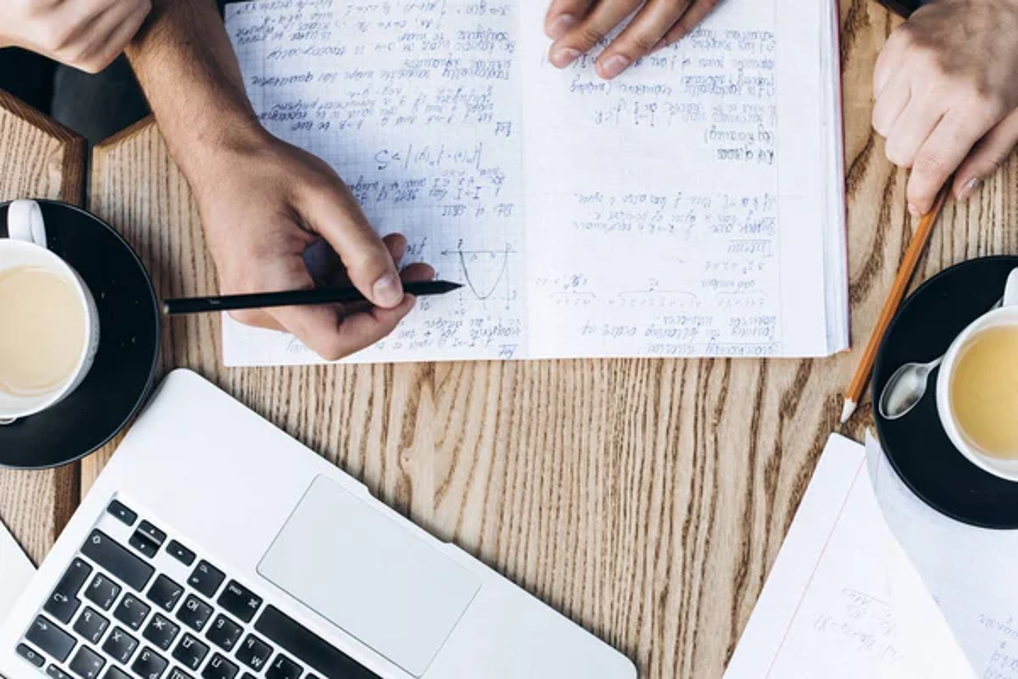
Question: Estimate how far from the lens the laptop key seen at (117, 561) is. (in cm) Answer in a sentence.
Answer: The depth of the laptop key seen at (117, 561) is 73.5 centimetres.

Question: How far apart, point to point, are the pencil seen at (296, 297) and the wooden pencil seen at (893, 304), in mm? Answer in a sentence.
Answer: The Euclidean distance from the pencil seen at (296, 297) to the wooden pencil seen at (893, 304) measures 336 millimetres.

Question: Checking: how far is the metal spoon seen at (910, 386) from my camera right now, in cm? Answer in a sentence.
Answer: The metal spoon seen at (910, 386) has a depth from the camera of 71.7 centimetres.

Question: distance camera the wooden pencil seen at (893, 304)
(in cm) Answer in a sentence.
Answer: The wooden pencil seen at (893, 304) lies at roughly 73.9 centimetres from the camera.

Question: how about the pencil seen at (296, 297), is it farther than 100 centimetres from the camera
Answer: No

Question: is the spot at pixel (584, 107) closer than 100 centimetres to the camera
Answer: Yes

